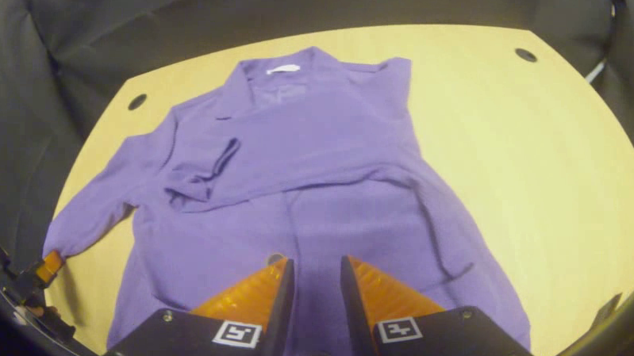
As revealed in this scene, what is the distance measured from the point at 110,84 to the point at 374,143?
0.700 metres

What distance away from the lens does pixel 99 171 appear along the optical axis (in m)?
0.347

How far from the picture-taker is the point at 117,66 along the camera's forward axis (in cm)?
43.7

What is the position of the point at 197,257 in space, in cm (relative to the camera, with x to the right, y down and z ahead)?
(-11.9, 9.4, 22.5)

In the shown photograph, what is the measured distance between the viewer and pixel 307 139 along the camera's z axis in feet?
0.862

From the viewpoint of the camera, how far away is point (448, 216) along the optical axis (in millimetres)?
209

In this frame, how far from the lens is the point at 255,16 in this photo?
415 millimetres

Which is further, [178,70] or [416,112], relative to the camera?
[178,70]

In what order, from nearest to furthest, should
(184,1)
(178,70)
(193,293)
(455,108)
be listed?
(193,293) < (455,108) < (184,1) < (178,70)

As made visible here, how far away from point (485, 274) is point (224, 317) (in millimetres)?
212

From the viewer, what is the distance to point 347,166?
246 millimetres

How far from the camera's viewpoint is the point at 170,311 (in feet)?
0.242

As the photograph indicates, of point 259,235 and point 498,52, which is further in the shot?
point 498,52

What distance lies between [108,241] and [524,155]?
22.82 inches

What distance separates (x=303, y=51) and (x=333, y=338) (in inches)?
17.72

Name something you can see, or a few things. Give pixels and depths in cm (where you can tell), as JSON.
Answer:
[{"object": "pale wooden table", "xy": [534, 157]}, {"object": "purple knit long-sleeved shirt", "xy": [312, 172], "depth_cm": 24.9}]

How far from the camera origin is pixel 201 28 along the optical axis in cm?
42.8

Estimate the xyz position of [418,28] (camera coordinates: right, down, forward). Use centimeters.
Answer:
(22.2, -35.2, 42.0)
